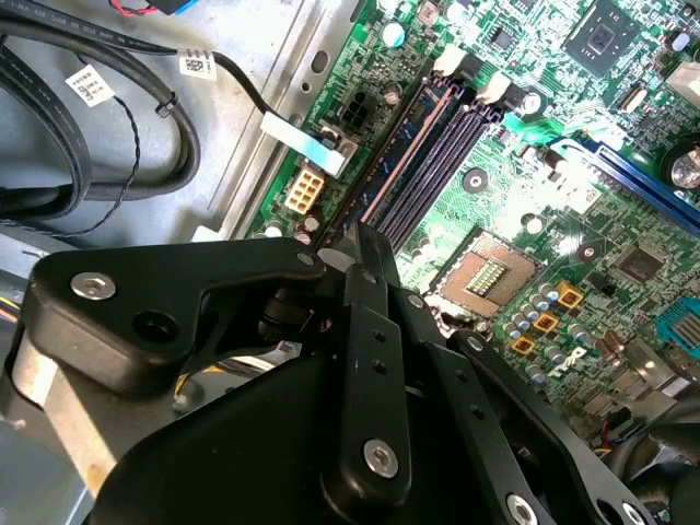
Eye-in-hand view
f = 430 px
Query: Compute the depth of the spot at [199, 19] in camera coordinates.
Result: 0.174 metres
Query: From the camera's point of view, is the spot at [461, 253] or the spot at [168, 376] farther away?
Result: the spot at [461, 253]
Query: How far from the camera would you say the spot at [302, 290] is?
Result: 0.109 metres
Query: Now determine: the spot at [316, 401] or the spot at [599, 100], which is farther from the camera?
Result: the spot at [599, 100]
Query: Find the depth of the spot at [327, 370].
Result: 0.087 metres
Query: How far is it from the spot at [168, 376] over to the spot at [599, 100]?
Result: 0.197 metres
